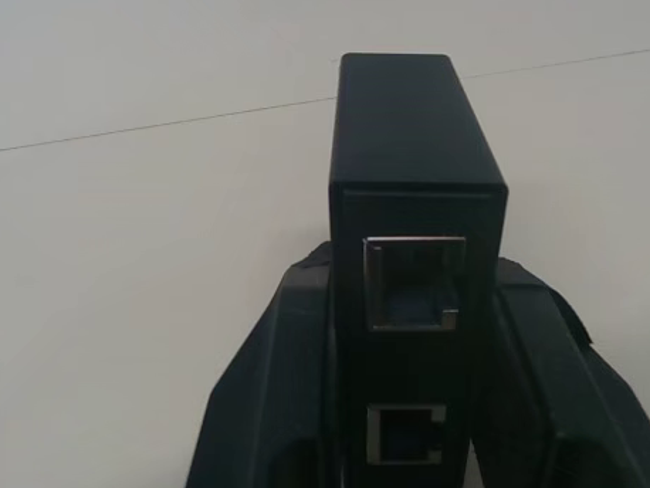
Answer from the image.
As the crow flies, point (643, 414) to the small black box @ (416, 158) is four centimetres.
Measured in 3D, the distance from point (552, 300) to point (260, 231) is eight centimetres.
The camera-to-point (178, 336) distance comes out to twelve centimetres.
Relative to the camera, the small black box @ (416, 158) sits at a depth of seven centimetres.
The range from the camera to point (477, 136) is eight centimetres.
